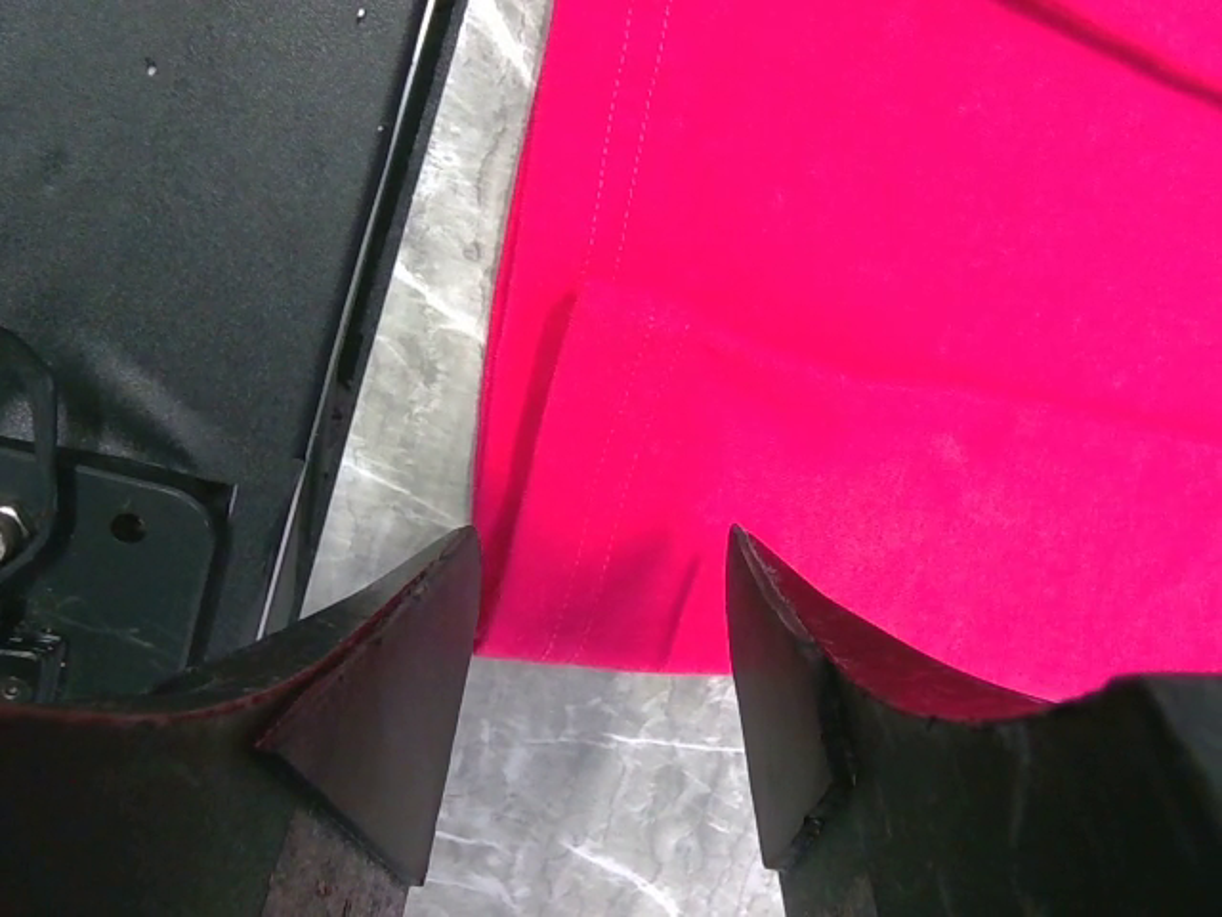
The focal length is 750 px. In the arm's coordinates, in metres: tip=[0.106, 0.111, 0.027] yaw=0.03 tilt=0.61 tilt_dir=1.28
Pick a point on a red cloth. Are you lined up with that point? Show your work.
Red cloth: pixel (860, 287)
Going straight down, the gripper lands at: (584, 513)
Gap right in the picture ≈ 0.062 m
Gap up in the picture ≈ 0.048 m
Picture right, in the arm's axes = (cos(yaw), sin(yaw)) = (cos(0.03), sin(0.03)) = (1.000, 0.030)
Picture up, in the arm's axes = (-sin(yaw), cos(yaw)) = (-0.030, 1.000)
Move = gap right * picture right + gap up * picture up = 0.062 * (1.000, 0.030) + 0.048 * (-0.030, 1.000) = (0.061, 0.050) m
Goal = tip + move = (0.106, 0.111) + (0.061, 0.050) = (0.167, 0.161) m
Distance to move = sqrt(0.061^2 + 0.050^2) = 0.079 m
Lined up (within 0.02 m)? 0.079 >= 0.02, so no
